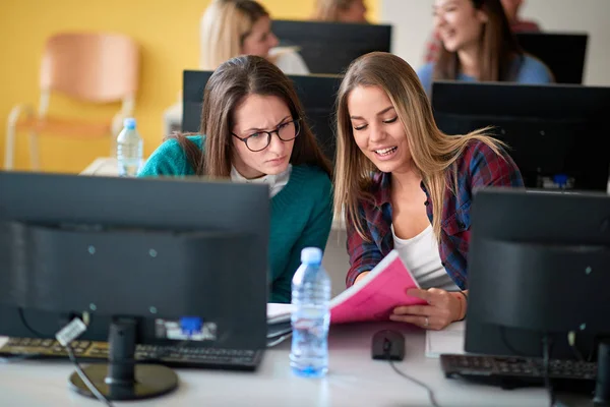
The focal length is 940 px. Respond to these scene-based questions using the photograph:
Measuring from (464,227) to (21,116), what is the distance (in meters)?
3.84

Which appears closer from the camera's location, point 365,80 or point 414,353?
point 414,353

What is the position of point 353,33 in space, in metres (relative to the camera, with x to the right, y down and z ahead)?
(0.18, -0.64, 3.50)

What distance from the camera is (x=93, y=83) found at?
5.26 meters

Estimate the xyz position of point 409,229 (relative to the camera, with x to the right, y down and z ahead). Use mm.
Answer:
(247, 61, 2215)

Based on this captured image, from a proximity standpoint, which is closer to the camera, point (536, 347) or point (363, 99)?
point (536, 347)

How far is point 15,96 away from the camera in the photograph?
5430 millimetres

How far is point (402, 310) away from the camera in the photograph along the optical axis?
1.83m

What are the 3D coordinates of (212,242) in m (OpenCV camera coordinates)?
(-0.14, 0.06, 1.47)

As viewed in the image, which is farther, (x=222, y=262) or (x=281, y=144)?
(x=281, y=144)

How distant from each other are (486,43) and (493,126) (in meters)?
1.11

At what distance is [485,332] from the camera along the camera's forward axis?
4.99 feet

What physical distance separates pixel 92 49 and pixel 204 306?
4.03m

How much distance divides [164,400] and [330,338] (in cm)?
39

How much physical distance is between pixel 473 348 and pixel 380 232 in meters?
0.66

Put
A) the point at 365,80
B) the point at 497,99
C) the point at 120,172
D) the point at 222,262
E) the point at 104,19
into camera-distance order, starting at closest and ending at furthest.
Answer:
the point at 222,262
the point at 365,80
the point at 497,99
the point at 120,172
the point at 104,19

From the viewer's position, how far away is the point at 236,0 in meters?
3.68

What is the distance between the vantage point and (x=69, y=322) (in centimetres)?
157

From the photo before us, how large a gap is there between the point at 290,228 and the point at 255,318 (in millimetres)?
729

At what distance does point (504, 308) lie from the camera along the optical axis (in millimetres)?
1484

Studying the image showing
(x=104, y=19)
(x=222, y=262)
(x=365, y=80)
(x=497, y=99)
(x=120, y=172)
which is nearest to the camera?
(x=222, y=262)

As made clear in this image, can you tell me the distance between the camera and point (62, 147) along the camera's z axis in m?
5.46

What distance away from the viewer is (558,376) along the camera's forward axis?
1586mm
